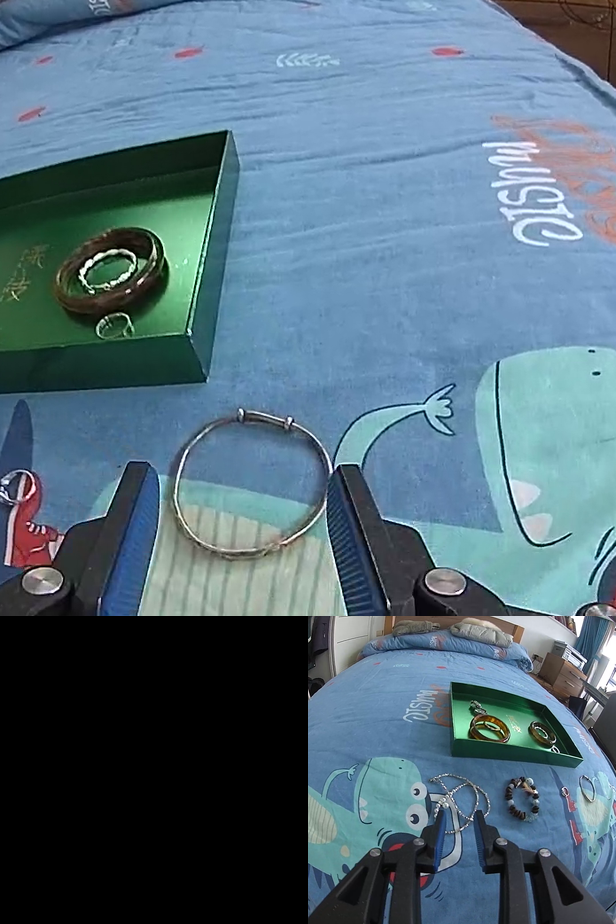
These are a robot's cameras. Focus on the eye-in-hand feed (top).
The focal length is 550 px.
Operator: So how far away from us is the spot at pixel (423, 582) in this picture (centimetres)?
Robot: approximately 7.6 centimetres
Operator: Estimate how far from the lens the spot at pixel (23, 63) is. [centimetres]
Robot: approximately 101.0 centimetres
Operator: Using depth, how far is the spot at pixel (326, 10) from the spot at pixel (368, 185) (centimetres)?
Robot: approximately 65.2 centimetres
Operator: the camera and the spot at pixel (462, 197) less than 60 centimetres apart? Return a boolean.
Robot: true
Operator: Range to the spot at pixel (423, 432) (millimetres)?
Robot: approximately 229 millimetres
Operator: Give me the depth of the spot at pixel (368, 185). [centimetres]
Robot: approximately 38.3 centimetres
